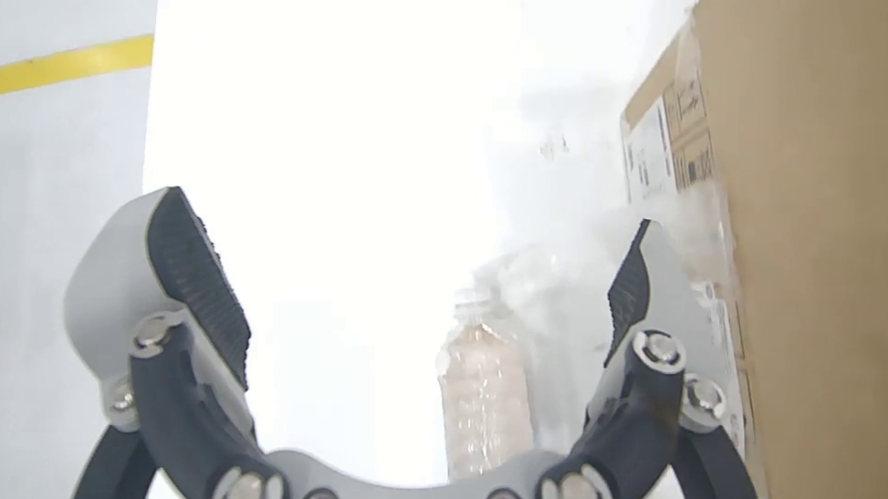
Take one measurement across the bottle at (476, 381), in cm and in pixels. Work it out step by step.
Real size ≈ 6.4 cm
Edge pixels: (441, 385), (525, 377)
Size in pixels = √((525 − 441)² + (385 − 377)²) = 84 px
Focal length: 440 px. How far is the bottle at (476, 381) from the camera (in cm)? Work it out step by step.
Depth = focal length × real size ÷ size in pixels = 440 × 6.4 ÷ 84 = 33.5 cm
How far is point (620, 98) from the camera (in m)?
0.376
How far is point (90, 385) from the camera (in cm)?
109.4
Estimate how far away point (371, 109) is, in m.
0.412
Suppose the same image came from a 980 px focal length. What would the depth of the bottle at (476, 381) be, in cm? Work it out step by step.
Depth = focal length × real size ÷ size in pixels = 980 × 6.4 ÷ 84 = 74.7 cm
